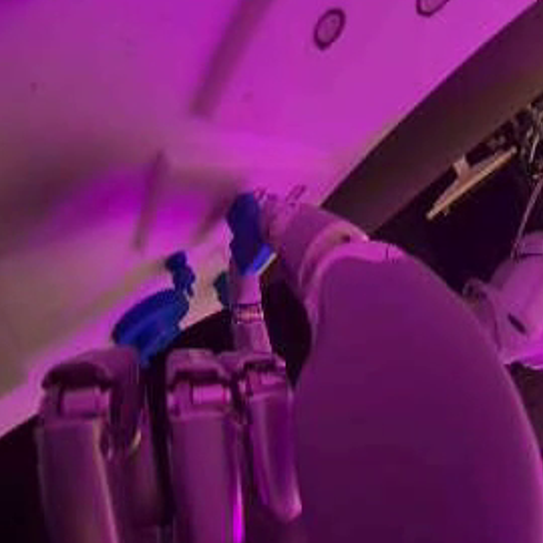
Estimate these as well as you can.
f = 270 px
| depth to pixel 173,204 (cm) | 11.4 |
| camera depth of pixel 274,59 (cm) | 8.1 |
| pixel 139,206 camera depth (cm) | 10.7 |
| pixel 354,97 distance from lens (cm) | 12.2 |
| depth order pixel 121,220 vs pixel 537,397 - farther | pixel 537,397 |
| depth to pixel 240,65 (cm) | 7.6 |
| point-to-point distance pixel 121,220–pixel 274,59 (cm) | 7.6 |
